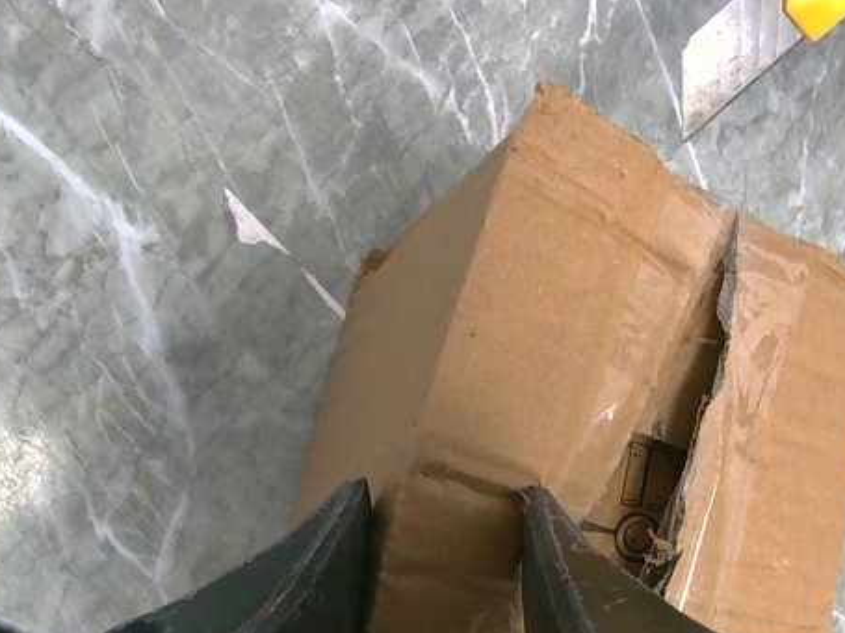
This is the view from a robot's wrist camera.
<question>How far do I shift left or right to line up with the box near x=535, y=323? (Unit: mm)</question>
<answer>17 right</answer>
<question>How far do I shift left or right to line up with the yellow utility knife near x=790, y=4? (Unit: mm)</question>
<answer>68 right</answer>
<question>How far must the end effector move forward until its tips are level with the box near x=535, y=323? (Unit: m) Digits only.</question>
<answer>0.025</answer>
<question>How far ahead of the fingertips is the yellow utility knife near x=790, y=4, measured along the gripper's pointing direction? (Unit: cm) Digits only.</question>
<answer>7.6</answer>
